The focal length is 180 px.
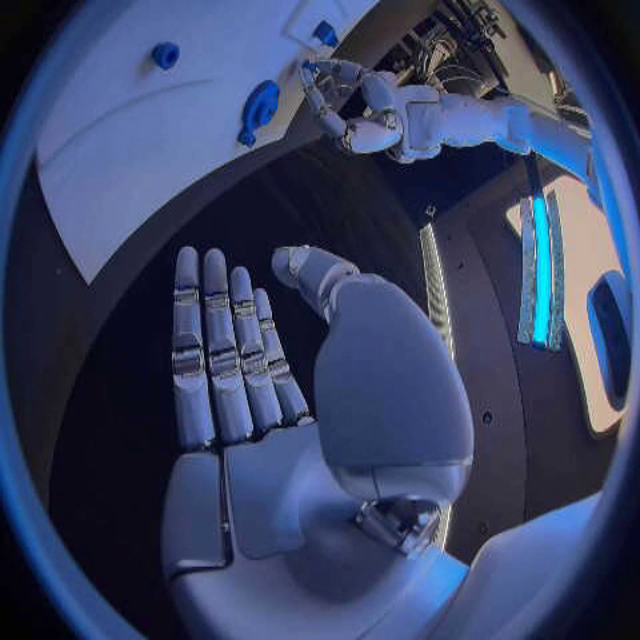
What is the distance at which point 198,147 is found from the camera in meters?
0.133

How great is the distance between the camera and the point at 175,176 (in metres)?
0.131

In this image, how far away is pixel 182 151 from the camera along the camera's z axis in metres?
0.116

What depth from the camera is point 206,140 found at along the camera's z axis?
0.447 ft

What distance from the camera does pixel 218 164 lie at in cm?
19.0
